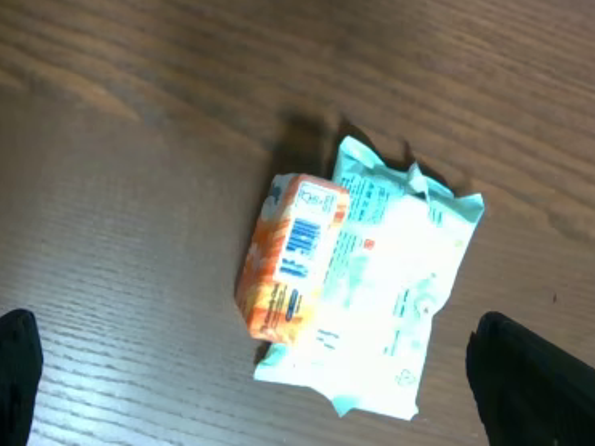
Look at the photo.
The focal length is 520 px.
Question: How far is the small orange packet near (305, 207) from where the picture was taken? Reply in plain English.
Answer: Close to 0.231 m.

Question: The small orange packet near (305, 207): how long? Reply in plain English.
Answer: Somewhere around 0.074 m.

